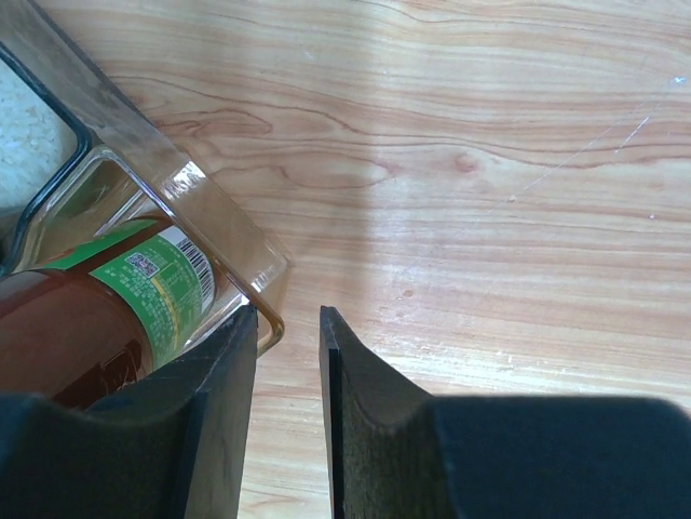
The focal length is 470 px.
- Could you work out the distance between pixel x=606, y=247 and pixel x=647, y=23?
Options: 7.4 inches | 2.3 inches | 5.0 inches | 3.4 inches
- 3.4 inches
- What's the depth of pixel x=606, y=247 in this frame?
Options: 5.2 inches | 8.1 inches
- 8.1 inches
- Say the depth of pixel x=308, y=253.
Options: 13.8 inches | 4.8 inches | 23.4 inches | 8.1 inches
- 8.1 inches
